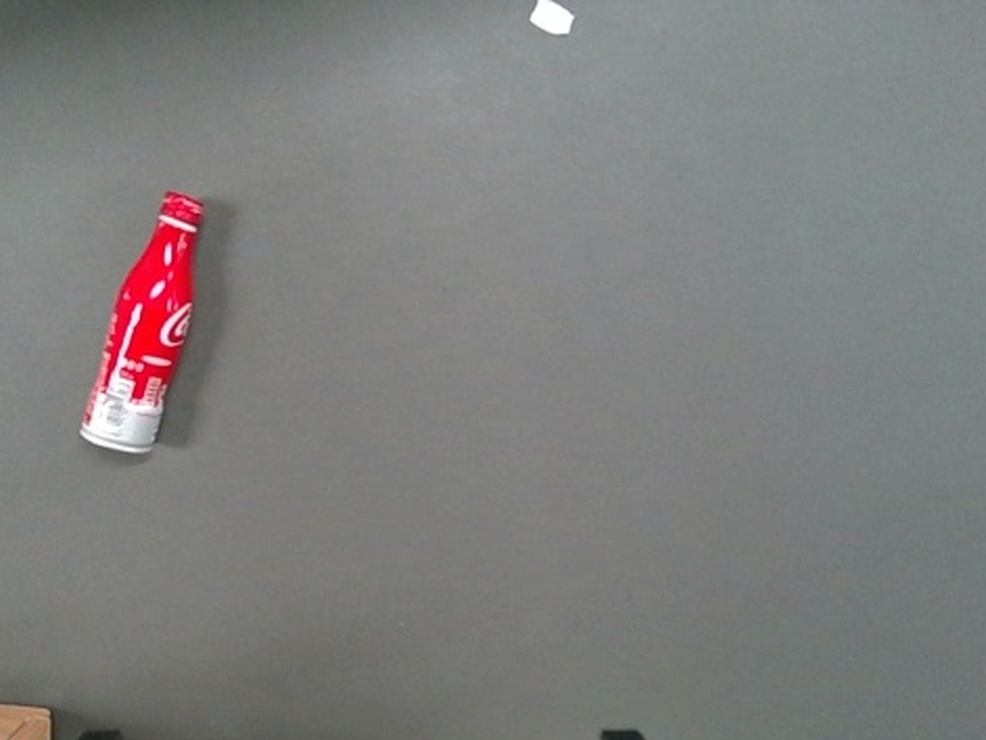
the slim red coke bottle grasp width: 5.3 cm
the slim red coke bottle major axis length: 19.1 cm
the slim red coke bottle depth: 58.2 cm
